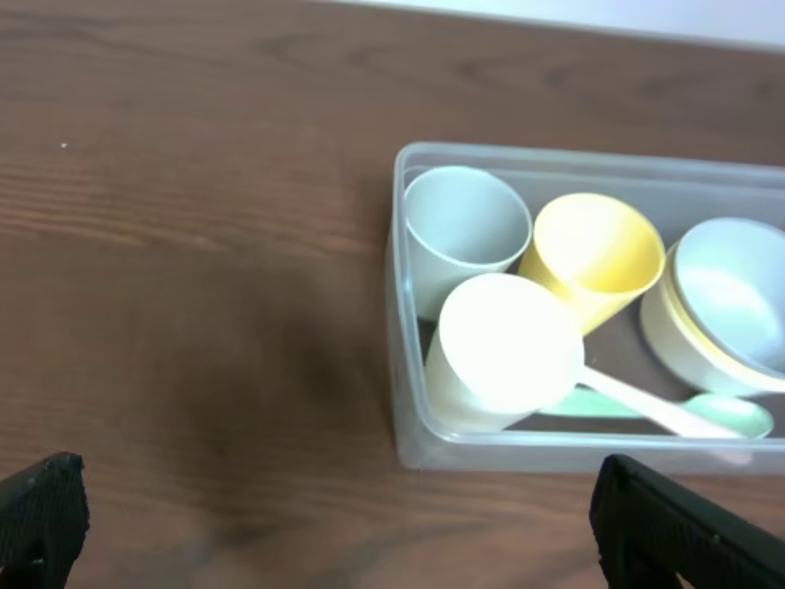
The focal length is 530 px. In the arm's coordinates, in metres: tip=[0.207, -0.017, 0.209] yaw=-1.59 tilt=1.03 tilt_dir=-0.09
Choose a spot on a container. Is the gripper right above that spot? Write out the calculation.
Container: at (682, 190)
Where the gripper would land: (282, 586)
Error right in the image ~ 0.249 m
Error up in the image ~ 0.226 m
Image right, in the arm's axes = (cos(yaw), sin(yaw)) = (cos(-1.59), sin(-1.59)) = (-0.019, -1.000)
Image up, in the arm's axes = (-sin(yaw), cos(yaw)) = (1.000, -0.019)
Move = error right * image right + error up * image up = 0.249 * (-0.019, -1.000) + 0.226 * (1.000, -0.019) = (0.221, -0.253) m
Target = tip + move = (0.207, -0.017) + (0.221, -0.253) = (0.428, -0.270) m
Distance to move = sqrt(0.221**2 + (-0.253)**2) = 0.336 m
Lined up (within 0.02 m)? 0.336 >= 0.02, so no
